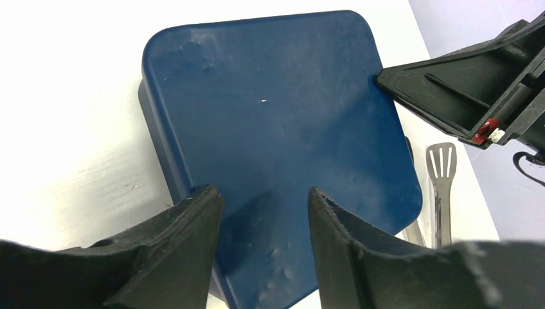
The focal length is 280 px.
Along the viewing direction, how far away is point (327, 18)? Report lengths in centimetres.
21.2cm.
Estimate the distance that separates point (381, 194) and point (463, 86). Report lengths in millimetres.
99mm.
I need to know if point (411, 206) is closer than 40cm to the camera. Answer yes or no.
Yes.
